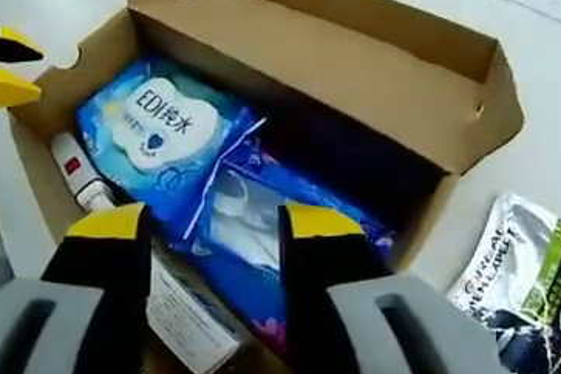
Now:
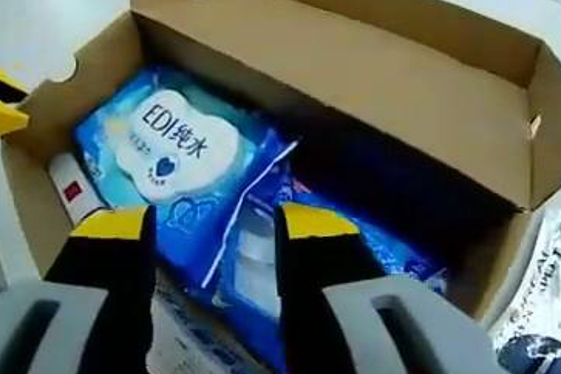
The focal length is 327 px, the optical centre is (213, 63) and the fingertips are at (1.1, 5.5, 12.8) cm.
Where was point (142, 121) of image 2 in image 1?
[136, 104]
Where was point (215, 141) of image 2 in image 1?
[198, 119]
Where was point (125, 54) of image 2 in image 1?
[123, 46]
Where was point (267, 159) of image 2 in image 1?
[240, 132]
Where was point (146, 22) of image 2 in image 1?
[141, 18]
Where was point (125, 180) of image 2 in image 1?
[120, 154]
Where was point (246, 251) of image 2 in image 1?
[220, 207]
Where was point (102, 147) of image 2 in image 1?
[100, 127]
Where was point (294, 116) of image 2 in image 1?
[264, 97]
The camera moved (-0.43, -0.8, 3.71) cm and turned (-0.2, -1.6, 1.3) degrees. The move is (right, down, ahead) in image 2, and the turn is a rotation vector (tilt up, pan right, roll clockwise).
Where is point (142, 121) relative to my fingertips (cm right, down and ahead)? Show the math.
Same point in image 1: (136, 104)
Lens distortion: small
With the camera's turn undone = (136, 104) rotated by (0.2, 1.6, -1.3) degrees = (147, 104)
Shift in y = 104 - 121 = -17 px
Pixels from centre = 104 - 63 = 41 px
Depth = (focal length * move down - pixels from centre * move ahead) / shift = (327 * (-0.8) - 41 * 3.71) / (-17) = (-261.6 - 152.11) / (-17) = -413.71 / (-17) = 24.3 cm
Right of the camera = (x - centre x) * depth / focal length = (142 - 213) * 24.3 / 327 = -5.3 cm
Down from the camera = (y - centre y) * depth / focal length = (121 - 63) * 24.3 / 327 = 4.3 cm
Offset = (right, down, depth) - fingertips = (-5.3, 4.3, 24.3) - (1.1, 5.5, 12.8) = (-6.4, -1.2, 11.5) cm
Between the fingers? no
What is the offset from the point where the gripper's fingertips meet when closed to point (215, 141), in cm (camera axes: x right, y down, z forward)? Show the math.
Same point in image 1: (198, 119)
Lens distortion: small
With the camera's turn undone = (198, 119) rotated by (0.2, 1.6, -1.3) degrees = (208, 118)
Shift in y = 118 - 141 = -23 px
Pixels from centre = 118 - 63 = 55 px
Depth = (focal length * move down - pixels from centre * move ahead) / shift = (327 * (-0.8) - 55 * 3.71) / (-23) = (-261.6 - 204.05) / (-23) = -465.65 / (-23) = 20.2 cm
Right of the camera = (x - centre x) * depth / focal length = (215 - 213) * 20.2 / 327 = 0.1 cm
Down from the camera = (y - centre y) * depth / focal length = (141 - 63) * 20.2 / 327 = 4.8 cm
Offset = (right, down, depth) - fingertips = (0.1, 4.8, 20.2) - (1.1, 5.5, 12.8) = (-1.0, -0.7, 7.4) cm
Between the fingers? no
